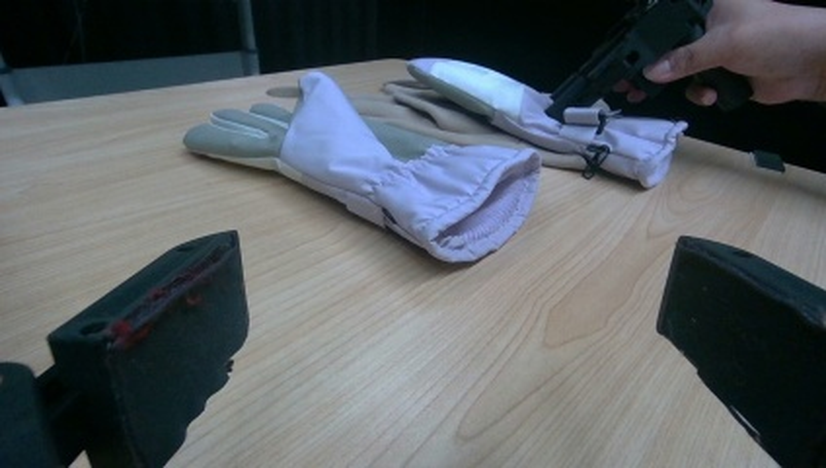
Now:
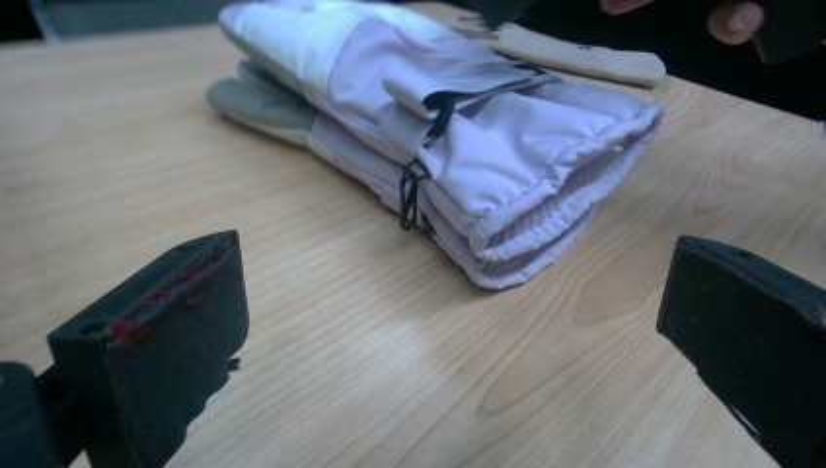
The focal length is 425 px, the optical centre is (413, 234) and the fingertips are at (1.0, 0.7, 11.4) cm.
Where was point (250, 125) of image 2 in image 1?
[224, 163]
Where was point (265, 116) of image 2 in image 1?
[238, 149]
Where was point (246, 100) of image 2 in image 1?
[220, 139]
